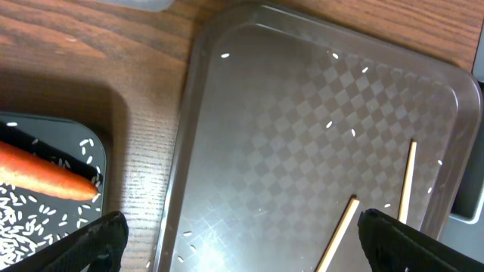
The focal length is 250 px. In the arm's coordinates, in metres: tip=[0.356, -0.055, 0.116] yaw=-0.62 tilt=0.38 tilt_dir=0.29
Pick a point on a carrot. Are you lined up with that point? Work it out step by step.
Carrot: pixel (27, 172)
Spot straight below the gripper: (209, 153)
Gap right in the picture: about -0.126 m
Gap up in the picture: about -0.004 m
Picture right, in the arm's axes = (cos(yaw), sin(yaw)) = (cos(-0.62), sin(-0.62)) = (0.814, -0.581)
Picture up, in the arm's axes = (-sin(yaw), cos(yaw)) = (0.581, 0.814)
Move = gap right * picture right + gap up * picture up = -0.126 * (0.814, -0.581) + (-0.004) * (0.581, 0.814) = (-0.105, 0.070) m
Target = tip + move = (0.356, -0.055) + (-0.105, 0.070) = (0.251, 0.015) m
Length of the move = sqrt((-0.105)^2 + 0.070^2) = 0.126 m
Lined up (within 0.02 m)? 0.126 >= 0.02, so no
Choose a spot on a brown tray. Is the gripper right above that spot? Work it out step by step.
Brown tray: pixel (311, 101)
Spot straight below the gripper: (209, 153)
Gap right in the picture: about 0.093 m
Gap up in the picture: about 0.045 m
Picture right, in the arm's axes = (cos(yaw), sin(yaw)) = (cos(-0.62), sin(-0.62)) = (0.814, -0.581)
Picture up, in the arm's axes = (-sin(yaw), cos(yaw)) = (0.581, 0.814)
Move = gap right * picture right + gap up * picture up = 0.093 * (0.814, -0.581) + 0.045 * (0.581, 0.814) = (0.102, -0.017) m
Target = tip + move = (0.356, -0.055) + (0.102, -0.017) = (0.458, -0.072) m
Length of the move = sqrt(0.102^2 + (-0.017)^2) = 0.103 m
Lined up (within 0.02 m)? 0.103 >= 0.02, so no
